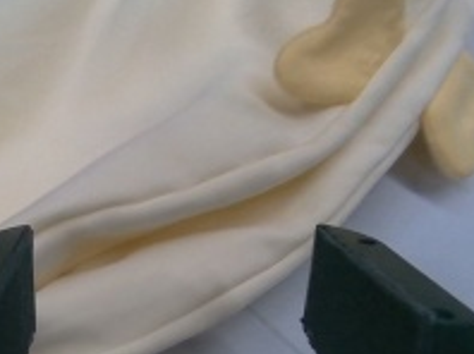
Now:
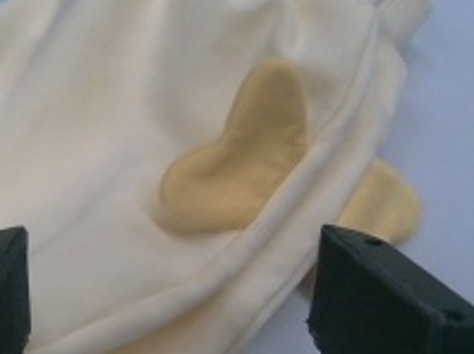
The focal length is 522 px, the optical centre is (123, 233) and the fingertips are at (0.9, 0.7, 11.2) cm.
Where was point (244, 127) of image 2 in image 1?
[352, 7]
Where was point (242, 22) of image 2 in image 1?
out of view
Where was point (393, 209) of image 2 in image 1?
out of view
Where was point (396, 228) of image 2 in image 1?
out of view
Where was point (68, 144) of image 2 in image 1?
[167, 56]
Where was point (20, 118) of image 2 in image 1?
[121, 36]
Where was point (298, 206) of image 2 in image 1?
[397, 86]
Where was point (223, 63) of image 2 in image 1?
out of view
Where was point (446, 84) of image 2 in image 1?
out of view
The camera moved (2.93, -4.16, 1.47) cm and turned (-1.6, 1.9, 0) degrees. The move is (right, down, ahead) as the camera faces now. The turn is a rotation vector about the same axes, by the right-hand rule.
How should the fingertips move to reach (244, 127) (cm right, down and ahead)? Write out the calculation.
In image 1: (352, 7)
Lens distortion: small
Without the rotation = (352, 7) rotated by (1.6, -1.9, 0) degrees = (334, -7)
Disparity in y = -7 - 127 = -134 px
Pixels from centre = -7 - 233 = -240 px
Depth = (focal length * move down - pixels from centre * move ahead) / disparity = (522 * (-4.16) - (-240) * 1.47) / (-134) = (-2171.52 - (-352.8)) / (-134) = -1818.72 / (-134) = 13.6 cm
Right of the camera = (x - centre x) * depth / focal length = (244 - 123) * 13.6 / 522 = 3.2 cm
Down from the camera = (y - centre y) * depth / focal length = (127 - 233) * 13.6 / 522 = -2.8 cm
From the fingertips = (right, down, depth) - fingertips = (3.2, -2.8, 13.6) - (0.9, 0.7, 11.2) = (2.3, -3.5, 2.4) cm
Between the fingers? no
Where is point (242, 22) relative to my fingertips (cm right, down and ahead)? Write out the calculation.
In image 1: out of view, so can't triangulate
Depth by eye ≈ 15.7 cm
Right of the camera = (x - centre x) * depth / focal length = (242 - 123) * 15.7 / 522 = 3.6 cm
Down from the camera = (y - centre y) * depth / focal length = (22 - 233) * 15.7 / 522 = -6.3 cm
From the fingertips = (right, down, depth) - fingertips = (3.6, -6.3, 15.7) - (0.9, 0.7, 11.2) = (2.7, -7.0, 4.5) cm
Between the fingers? no
